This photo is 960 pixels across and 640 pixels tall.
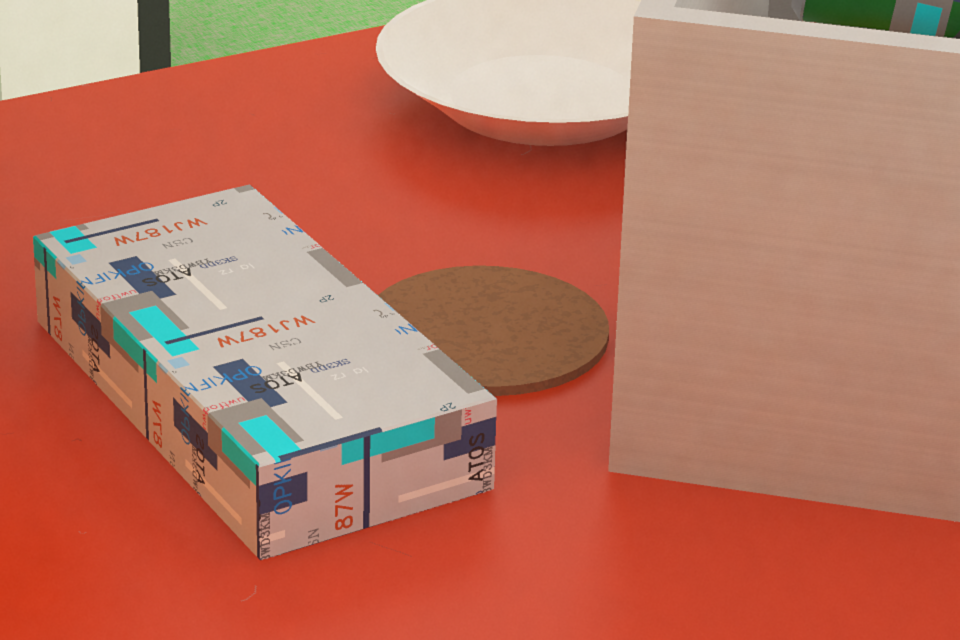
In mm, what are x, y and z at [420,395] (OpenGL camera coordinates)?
(-20, -25, -961)

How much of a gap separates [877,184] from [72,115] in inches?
17.16

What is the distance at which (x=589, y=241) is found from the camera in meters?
1.14

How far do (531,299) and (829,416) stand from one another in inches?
6.51

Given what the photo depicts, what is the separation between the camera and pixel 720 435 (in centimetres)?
97.5

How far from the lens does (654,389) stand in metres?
0.97

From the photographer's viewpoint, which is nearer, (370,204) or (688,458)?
(688,458)

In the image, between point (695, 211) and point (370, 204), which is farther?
point (370, 204)

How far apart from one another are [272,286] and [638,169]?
0.520 ft

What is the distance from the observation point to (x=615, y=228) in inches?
45.32

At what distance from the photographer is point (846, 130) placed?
91.1 cm

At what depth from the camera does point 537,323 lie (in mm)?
1074

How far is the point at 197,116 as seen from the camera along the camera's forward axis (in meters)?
1.23

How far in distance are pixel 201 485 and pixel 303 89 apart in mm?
331

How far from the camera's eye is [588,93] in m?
1.25

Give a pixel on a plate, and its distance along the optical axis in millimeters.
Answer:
(518, 65), 1277 millimeters

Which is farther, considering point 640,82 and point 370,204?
point 370,204

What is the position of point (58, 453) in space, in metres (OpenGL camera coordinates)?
(-0.146, -0.046, -0.993)
